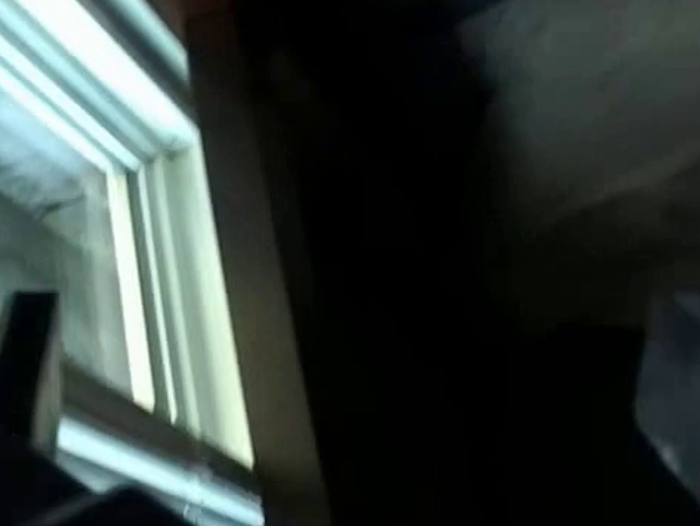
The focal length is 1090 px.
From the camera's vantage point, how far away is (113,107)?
87.9 cm

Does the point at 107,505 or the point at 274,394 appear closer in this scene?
the point at 107,505

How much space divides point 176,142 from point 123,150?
0.163 ft

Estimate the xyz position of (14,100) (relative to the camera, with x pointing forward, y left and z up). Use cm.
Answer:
(81.9, 26.3, 12.8)

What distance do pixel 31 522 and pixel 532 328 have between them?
1542 mm

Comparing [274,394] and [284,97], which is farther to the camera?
[284,97]

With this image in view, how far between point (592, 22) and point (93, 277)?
1.940 feet

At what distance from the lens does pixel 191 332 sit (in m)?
0.889

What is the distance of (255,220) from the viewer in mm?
678

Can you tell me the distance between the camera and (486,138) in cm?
132.3

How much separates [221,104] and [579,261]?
2.773 ft

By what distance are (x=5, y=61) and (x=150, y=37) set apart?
0.115 m

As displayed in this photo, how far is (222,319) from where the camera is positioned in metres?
0.898

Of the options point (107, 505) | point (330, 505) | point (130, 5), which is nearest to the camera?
point (107, 505)

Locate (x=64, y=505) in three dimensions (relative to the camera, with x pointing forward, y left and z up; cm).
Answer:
(9.6, 2.6, -2.2)

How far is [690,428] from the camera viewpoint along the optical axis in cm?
15.9

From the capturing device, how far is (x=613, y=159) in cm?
129.7

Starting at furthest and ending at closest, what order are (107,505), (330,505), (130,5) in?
1. (130,5)
2. (330,505)
3. (107,505)

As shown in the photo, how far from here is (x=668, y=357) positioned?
165 millimetres

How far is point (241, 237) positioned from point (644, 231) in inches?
34.07

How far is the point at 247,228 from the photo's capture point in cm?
67.7

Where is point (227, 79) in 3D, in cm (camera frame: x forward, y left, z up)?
(72.2, 8.2, 12.3)
